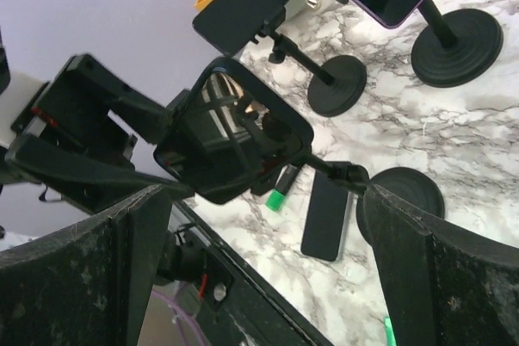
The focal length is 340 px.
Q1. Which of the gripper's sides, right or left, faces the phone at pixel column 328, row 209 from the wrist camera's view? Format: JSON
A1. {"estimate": "right"}

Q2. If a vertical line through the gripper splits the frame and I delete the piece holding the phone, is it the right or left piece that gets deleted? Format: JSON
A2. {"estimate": "right"}

